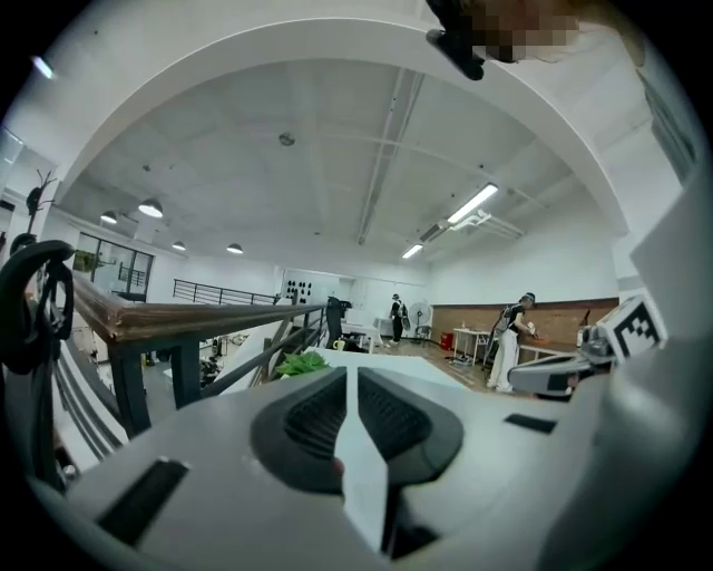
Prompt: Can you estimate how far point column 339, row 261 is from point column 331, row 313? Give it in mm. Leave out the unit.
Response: 3465

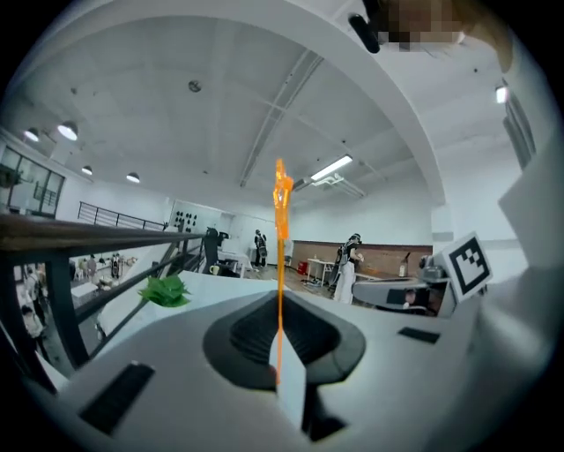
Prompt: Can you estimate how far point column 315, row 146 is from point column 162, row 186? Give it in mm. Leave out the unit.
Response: 5661

